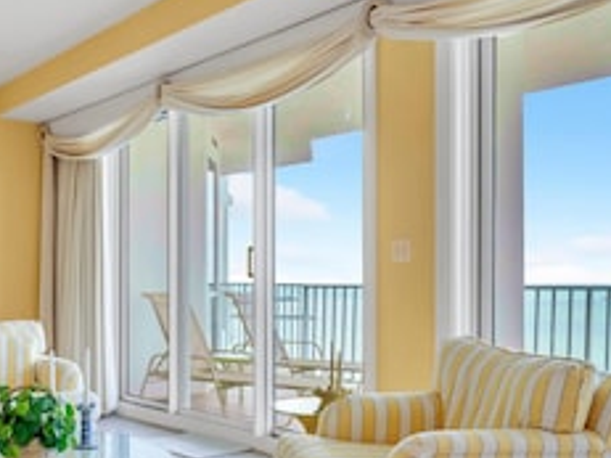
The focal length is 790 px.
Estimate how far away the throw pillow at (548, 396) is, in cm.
241.4
